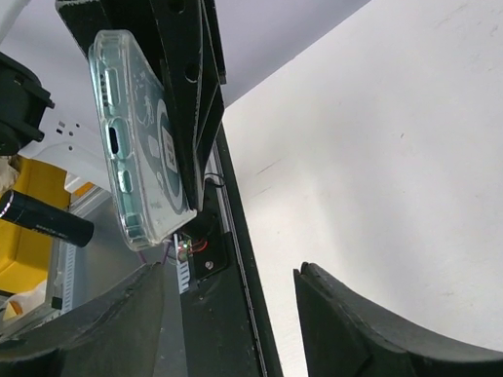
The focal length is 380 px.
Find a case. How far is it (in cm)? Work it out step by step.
Pixel: (136, 132)
Edges: (108, 30), (163, 240)
Apparent span = sqrt((163 - 108)^2 + (240 - 30)^2) = 217 px
Actual span ≈ 7.7 cm
Distance = focal length * actual span / apparent span = 380 * 7.7 / 217 = 13.5 cm
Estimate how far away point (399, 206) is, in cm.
48.7
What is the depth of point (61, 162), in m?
0.495
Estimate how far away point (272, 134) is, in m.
0.678
